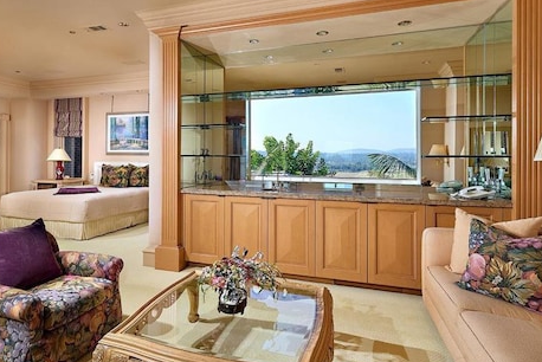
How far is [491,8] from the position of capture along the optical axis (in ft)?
10.5

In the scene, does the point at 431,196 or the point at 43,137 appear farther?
the point at 43,137

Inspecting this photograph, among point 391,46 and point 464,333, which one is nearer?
point 464,333

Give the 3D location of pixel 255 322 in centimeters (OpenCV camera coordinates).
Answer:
(-9, 78, 204)

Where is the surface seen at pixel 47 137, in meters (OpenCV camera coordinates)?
(-5.13, -1.00, 7.87)

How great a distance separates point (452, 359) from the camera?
2338 mm

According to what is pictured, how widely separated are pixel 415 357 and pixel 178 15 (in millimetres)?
3635

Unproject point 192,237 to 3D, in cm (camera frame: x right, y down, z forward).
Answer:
(-87, 60, 391)

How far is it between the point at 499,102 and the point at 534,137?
0.69 metres

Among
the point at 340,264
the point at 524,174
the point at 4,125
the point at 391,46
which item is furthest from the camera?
the point at 4,125

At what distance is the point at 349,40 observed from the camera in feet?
13.2

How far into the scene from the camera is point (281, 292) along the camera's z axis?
230cm

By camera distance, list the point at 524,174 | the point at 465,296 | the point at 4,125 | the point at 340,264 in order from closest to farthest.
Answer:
the point at 465,296
the point at 524,174
the point at 340,264
the point at 4,125

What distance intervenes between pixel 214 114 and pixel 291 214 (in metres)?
1.71

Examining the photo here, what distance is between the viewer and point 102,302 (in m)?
2.23

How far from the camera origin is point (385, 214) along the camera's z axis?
334 cm

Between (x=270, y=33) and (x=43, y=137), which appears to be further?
(x=43, y=137)

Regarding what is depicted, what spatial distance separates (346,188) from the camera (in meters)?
4.15

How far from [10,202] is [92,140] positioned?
8.06 ft

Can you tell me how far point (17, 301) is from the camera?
1766 mm

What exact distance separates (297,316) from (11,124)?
838 cm

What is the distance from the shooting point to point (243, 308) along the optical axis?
6.93ft

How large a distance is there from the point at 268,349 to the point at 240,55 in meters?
3.65
